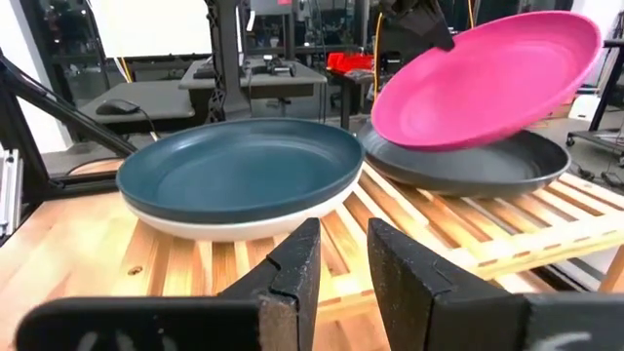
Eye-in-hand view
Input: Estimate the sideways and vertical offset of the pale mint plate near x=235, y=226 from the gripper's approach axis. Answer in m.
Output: left: 0.060, down: 0.039
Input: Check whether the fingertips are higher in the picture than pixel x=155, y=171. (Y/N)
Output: N
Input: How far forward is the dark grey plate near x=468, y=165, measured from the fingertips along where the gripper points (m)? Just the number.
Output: 0.192
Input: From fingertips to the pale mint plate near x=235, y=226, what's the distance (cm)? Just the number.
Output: 9.9
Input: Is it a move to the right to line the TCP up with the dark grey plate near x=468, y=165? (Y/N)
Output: Y
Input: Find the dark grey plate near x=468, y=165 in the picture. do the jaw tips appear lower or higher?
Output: lower
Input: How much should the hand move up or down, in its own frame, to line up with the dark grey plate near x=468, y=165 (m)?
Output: down: 0.042
